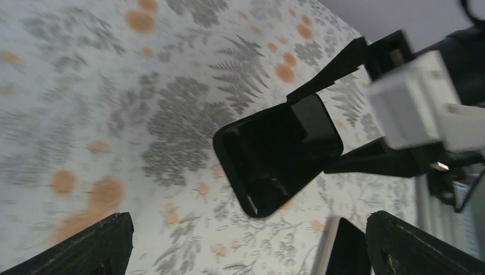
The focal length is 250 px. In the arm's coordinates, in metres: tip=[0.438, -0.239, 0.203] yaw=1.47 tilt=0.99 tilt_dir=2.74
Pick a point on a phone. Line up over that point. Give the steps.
Phone: at (342, 256)
Where the gripper would land: (173, 252)
Gap right in the image: about 0.215 m
Gap up in the image: about -0.001 m
Image right, in the arm's axes = (cos(yaw), sin(yaw)) = (cos(1.47), sin(1.47)) = (0.101, 0.995)
Image up, in the arm's axes = (-sin(yaw), cos(yaw)) = (-0.995, 0.101)
Move = gap right * image right + gap up * image up = 0.215 * (0.101, 0.995) + (-0.001) * (-0.995, 0.101) = (0.023, 0.214) m
Goal = tip + move = (0.438, -0.239) + (0.023, 0.214) = (0.461, -0.025) m
Length of the move = sqrt(0.023^2 + 0.214^2) = 0.215 m
Lined up already (within 0.02 m)? 0.215 >= 0.02, so no
